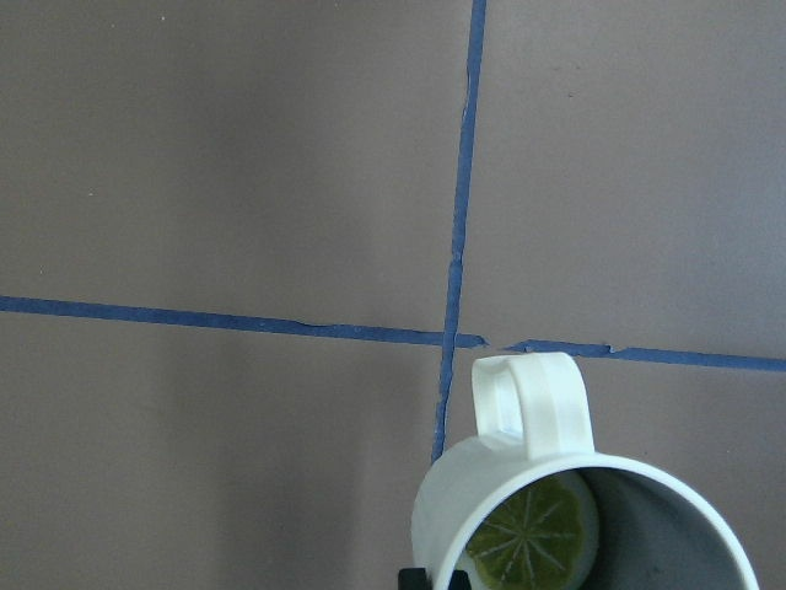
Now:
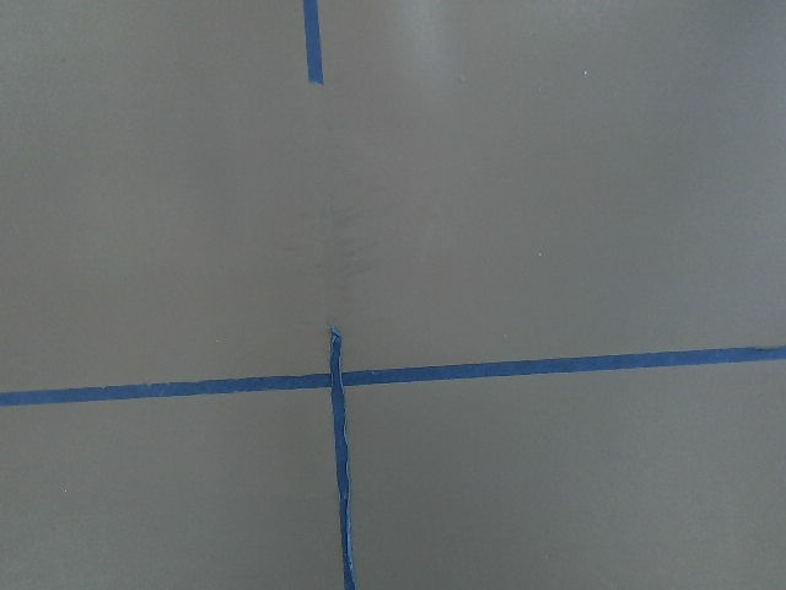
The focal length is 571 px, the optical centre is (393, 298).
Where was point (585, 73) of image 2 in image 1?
[164, 17]
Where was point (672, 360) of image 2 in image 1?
[216, 323]
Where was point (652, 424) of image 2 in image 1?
[188, 384]
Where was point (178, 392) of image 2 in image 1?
out of view
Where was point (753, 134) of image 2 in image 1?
[326, 113]
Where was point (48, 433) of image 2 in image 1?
out of view
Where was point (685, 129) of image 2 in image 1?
[260, 95]
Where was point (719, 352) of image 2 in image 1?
[264, 321]
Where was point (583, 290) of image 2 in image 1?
[134, 238]
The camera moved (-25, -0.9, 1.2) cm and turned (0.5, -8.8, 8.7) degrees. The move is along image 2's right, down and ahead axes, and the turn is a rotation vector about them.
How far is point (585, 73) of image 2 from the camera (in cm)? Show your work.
Same point in image 1: (164, 17)
Lens distortion: small
Without the rotation = (164, 17) rotated by (-0.5, 8.8, -8.7) degrees = (225, 67)
Shift in x = 225 − 585 = -360 px
Pixels from centre = 225 − 393 = -168 px
Depth = (focal length × move right − pixels from centre × move ahead) ÷ shift = (571 × (-25) − (-168) × 1.2) ÷ (-360) = (-14275 − (-201.6)) ÷ (-360) = -14073.4 ÷ (-360) = 39.1 cm
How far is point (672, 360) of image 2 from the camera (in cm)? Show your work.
Same point in image 1: (216, 323)
Lens distortion: small
Without the rotation = (216, 323) rotated by (-0.5, 8.8, -8.7) degrees = (314, 346)
Shift in x = 314 − 672 = -358 px
Pixels from centre = 314 − 393 = -79 px
Depth = (focal length × move right − pixels from centre × move ahead) ÷ shift = (571 × (-25) − (-79) × 1.2) ÷ (-358) = (-14275 − (-94.8)) ÷ (-358) = -14180.2 ÷ (-358) = 39.6 cm
